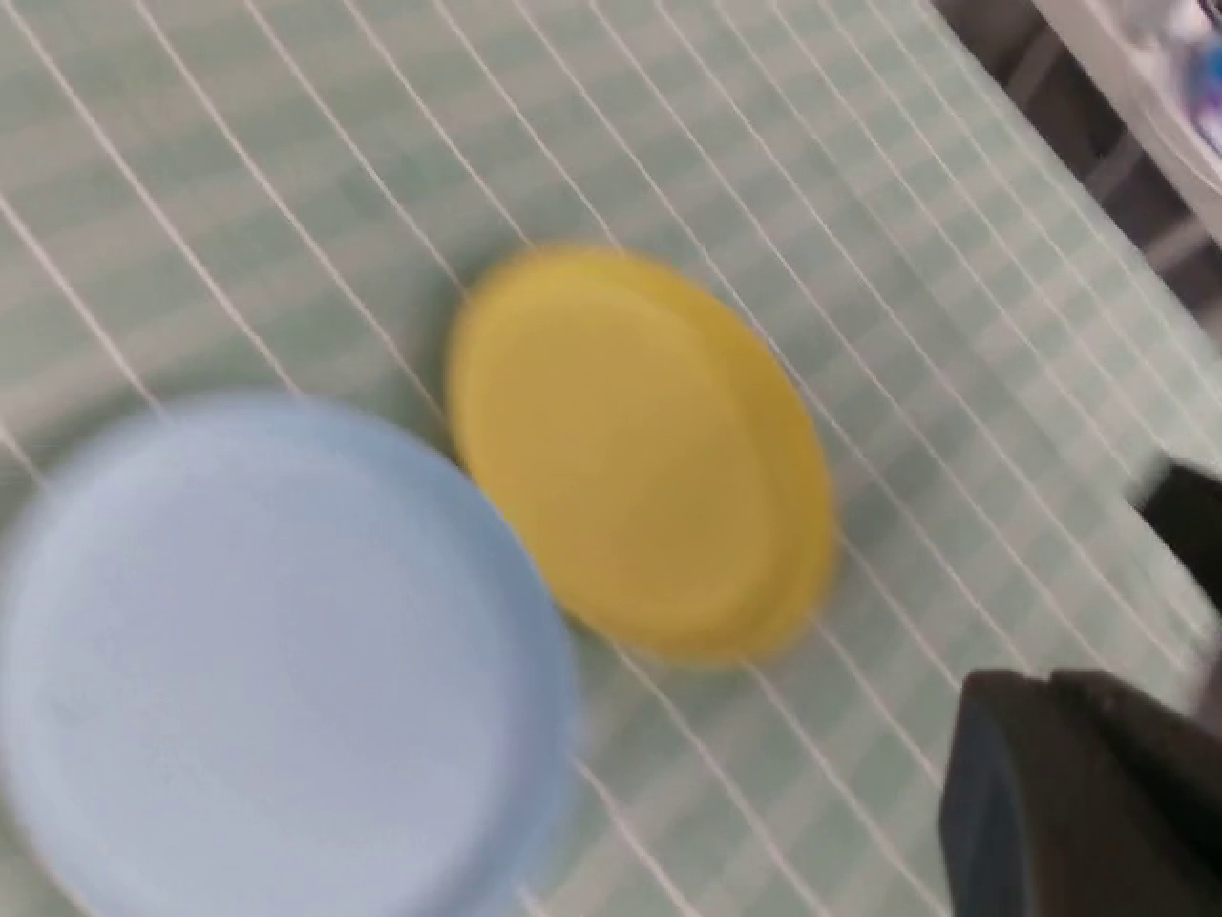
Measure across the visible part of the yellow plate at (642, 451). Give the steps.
Real span ≈ 19.9 cm
Edge pixels: (512, 257), (782, 646)
Span in pixels = √((782 − 512)² + (646 − 257)²) = 474 px
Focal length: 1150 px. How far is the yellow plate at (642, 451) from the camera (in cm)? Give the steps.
Distance = focal length × real span ÷ span in pixels = 1150 × 19.9 ÷ 474 = 48.3 cm
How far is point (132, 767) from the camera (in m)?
0.346
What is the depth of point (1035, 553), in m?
0.556
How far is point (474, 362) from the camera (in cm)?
46.4
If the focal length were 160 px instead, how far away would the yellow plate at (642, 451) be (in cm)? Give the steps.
Distance = focal length × real span ÷ span in pixels = 160 × 19.9 ÷ 474 = 6.7 cm
